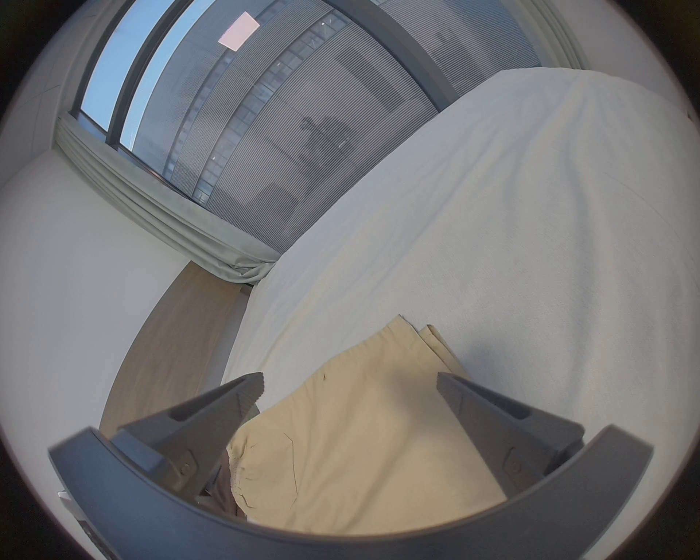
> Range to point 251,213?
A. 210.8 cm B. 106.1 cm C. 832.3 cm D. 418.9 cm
B.
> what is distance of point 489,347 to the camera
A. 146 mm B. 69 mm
A.
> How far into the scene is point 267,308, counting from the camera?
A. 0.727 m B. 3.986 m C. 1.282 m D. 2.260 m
A.
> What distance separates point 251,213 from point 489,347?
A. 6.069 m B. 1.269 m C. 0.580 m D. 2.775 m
B.
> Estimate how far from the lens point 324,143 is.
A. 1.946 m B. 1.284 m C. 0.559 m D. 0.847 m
D.
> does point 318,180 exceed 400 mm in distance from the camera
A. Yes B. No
A.
